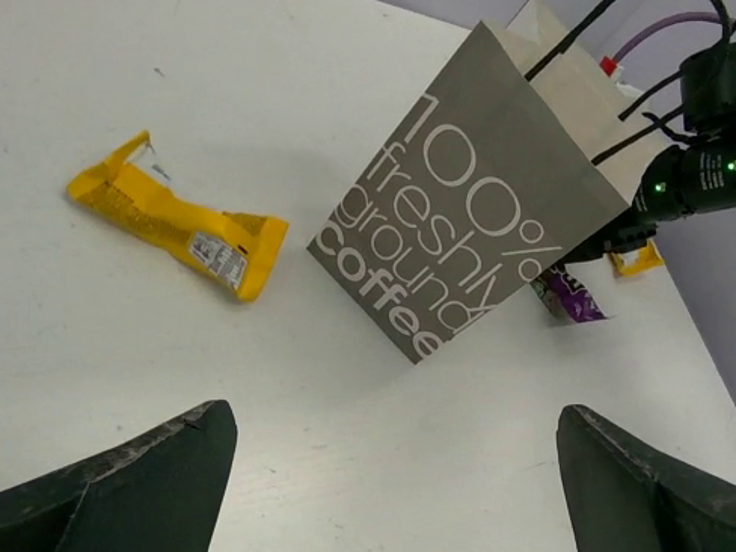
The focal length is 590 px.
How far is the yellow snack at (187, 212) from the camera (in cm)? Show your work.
True size ≈ 12.5 cm
Endpoints: (101, 161), (273, 264)
Apparent size = √((273 - 101)² + (264 - 161)²) = 200 px
Distance from the camera = focal length · true size / apparent size = 590 · 12.5 / 200 = 36.9 cm
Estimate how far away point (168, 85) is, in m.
0.463
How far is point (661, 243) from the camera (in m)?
0.826
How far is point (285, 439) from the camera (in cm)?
39.4
